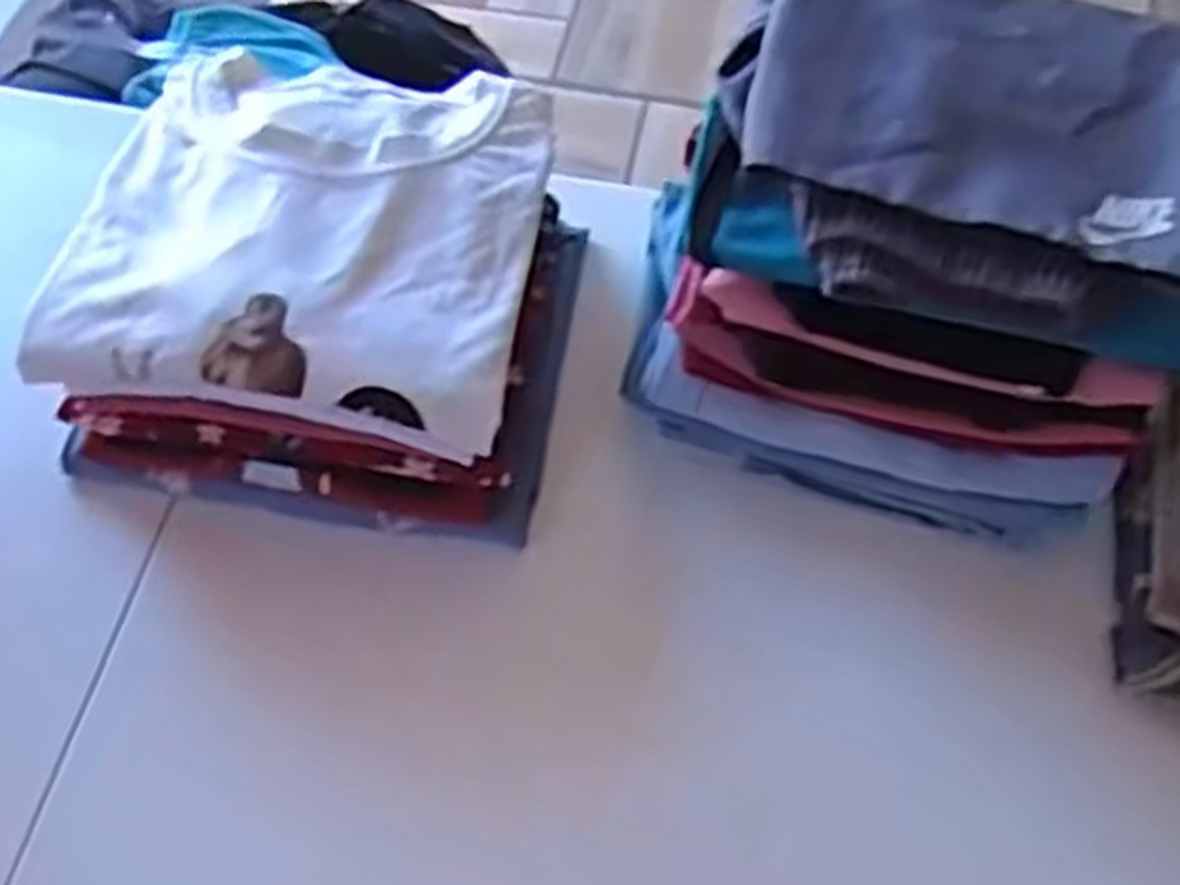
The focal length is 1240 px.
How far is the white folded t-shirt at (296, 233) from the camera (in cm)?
62.6
